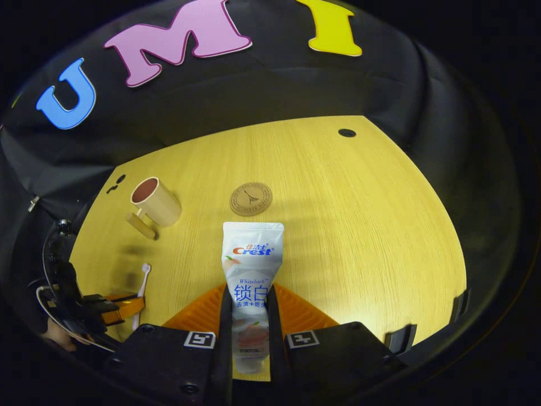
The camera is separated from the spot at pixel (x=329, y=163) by 42.3 centimeters.
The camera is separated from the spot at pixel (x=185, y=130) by 54.6 centimeters.
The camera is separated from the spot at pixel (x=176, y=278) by 28.2 centimeters.
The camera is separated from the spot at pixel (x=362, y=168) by 39.5 centimeters.
